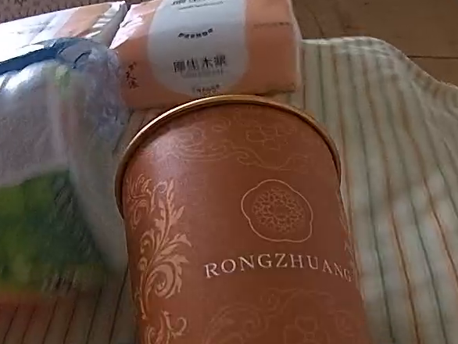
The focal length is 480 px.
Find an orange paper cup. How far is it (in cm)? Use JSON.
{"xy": [251, 317], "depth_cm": 9.8}
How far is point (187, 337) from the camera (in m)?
0.099
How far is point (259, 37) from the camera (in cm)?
24.9
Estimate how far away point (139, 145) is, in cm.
12.8
